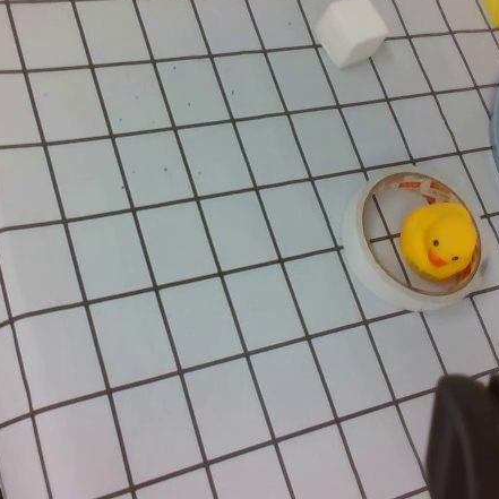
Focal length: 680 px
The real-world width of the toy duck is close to 4 cm.
